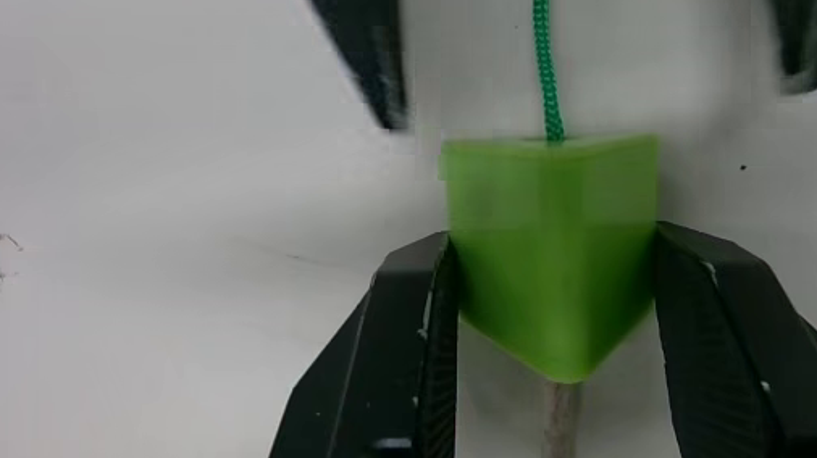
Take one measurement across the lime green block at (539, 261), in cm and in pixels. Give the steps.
Real span ≈ 2.8 cm
Edges: (461, 264), (651, 257)
Apparent span = √((651 - 461)² + (264 - 257)²) = 190 px
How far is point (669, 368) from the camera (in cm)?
8.8
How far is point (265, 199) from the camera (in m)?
0.10
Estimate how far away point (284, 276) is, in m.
0.10
